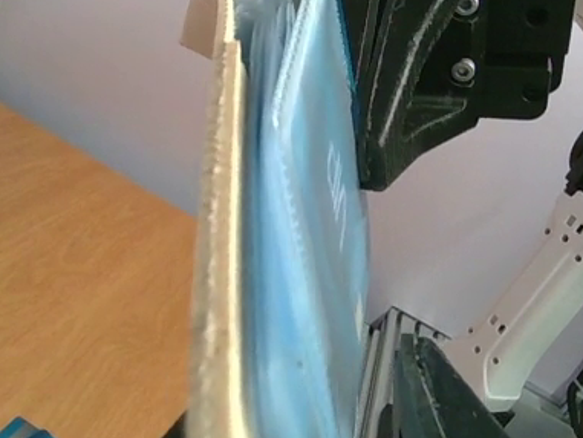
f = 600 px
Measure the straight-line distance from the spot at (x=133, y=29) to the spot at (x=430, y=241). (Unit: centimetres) About 50.2 centimetres.
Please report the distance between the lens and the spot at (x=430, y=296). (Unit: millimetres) About 862 millimetres.
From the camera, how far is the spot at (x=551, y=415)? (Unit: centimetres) About 83.0 centimetres.
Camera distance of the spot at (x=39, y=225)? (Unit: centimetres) About 68.1 centimetres.
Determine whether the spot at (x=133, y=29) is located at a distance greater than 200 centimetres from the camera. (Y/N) N.
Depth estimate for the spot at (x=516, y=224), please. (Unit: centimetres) About 79.2 centimetres.
